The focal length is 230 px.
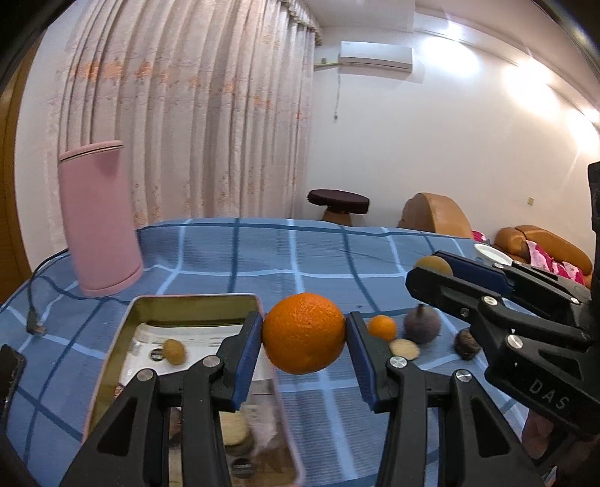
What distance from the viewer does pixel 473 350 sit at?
214 millimetres

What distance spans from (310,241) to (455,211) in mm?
1343

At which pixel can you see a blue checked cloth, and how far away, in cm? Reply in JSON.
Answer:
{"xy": [319, 254], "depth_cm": 41.9}

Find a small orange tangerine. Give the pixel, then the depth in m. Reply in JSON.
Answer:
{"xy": [381, 328], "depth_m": 0.244}

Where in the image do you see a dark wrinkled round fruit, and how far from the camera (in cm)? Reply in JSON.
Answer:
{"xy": [467, 343], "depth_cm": 22.3}

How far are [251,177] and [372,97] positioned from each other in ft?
5.476

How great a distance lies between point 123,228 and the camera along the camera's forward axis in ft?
0.897

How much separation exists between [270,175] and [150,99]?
1.351 metres

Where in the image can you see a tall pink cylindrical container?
[99, 220]

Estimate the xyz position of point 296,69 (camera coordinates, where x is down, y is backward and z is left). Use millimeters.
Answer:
(-1846, -1695, 62)

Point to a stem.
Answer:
(420, 308)

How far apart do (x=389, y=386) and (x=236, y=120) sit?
1.608m

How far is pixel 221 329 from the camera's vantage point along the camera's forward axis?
247mm

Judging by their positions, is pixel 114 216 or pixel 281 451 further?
pixel 114 216

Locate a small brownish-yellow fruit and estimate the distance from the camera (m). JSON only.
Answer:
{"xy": [173, 350], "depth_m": 0.187}

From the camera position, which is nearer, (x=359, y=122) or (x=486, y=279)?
(x=486, y=279)

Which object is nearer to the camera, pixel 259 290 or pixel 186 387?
pixel 186 387

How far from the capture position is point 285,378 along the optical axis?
0.202 meters

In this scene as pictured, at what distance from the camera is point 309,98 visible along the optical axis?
6.862ft

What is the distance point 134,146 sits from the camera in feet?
2.325

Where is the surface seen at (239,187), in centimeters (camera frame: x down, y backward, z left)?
(-50.1, -153.6, 44.5)

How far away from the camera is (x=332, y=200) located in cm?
205.4

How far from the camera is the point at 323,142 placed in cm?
240.6
